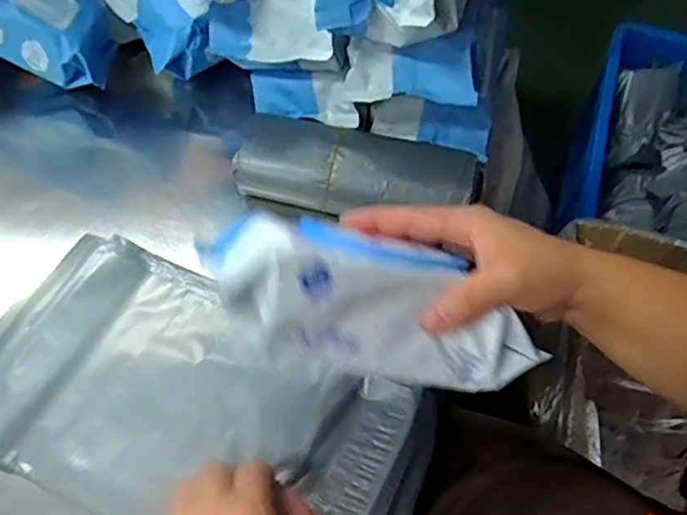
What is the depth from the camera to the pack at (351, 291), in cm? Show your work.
Edges: (202, 264), (542, 351)
Physical size across the line of sight: about 20.4 cm
Apparent size = sqrt((542 - 202)^2 + (351 - 264)^2) = 351 px
Focal length: about 580 px
Distance from the camera = focal length * physical size / apparent size = 580 * 20.4 / 351 = 33.7 cm
